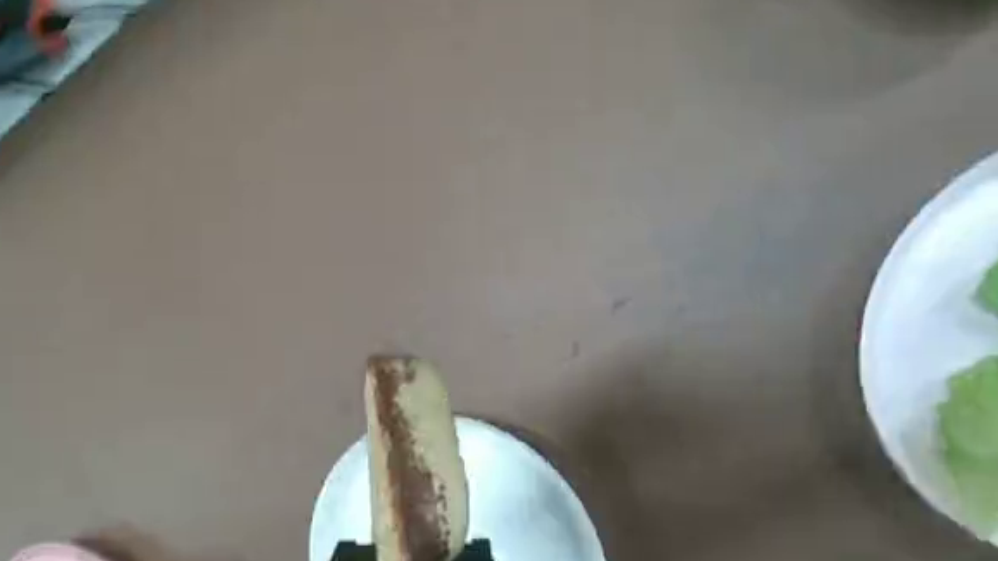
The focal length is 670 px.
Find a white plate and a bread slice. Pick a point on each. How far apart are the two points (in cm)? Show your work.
White plate: pixel (924, 328), depth ~ 29.4 cm
Bread slice: pixel (418, 475), depth ~ 13.5 cm
Difference across the image ~ 21.9 cm
Depth difference = 29.4 - 13.5 = 15.9 cm
Straight-line distance = sqrt(difference across the image**2 + depth difference**2) = sqrt(21.9**2 + 15.9**2) = 27.1 cm
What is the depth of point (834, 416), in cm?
31.6
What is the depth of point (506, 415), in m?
0.379
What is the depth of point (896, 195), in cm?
29.9
